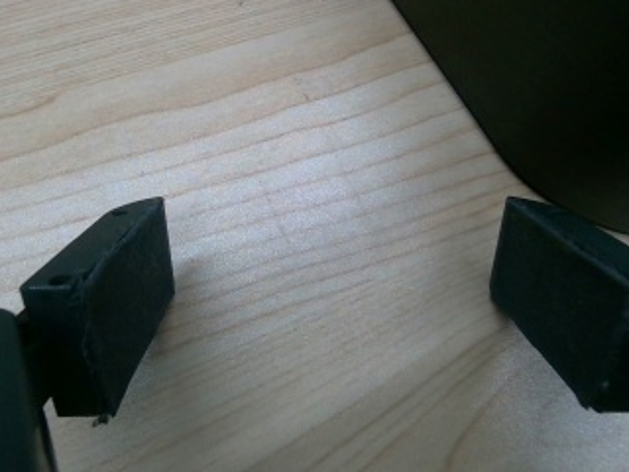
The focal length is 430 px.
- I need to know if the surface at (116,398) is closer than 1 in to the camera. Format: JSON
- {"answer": false}
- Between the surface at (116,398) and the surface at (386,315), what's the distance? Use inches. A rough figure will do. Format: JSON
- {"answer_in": 2}
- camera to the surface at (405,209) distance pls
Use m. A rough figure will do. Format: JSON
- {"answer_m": 0.11}
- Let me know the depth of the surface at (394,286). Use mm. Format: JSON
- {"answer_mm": 102}
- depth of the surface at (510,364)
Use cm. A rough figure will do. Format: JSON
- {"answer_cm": 10}
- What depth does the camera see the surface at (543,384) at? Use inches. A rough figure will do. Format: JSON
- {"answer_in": 4}
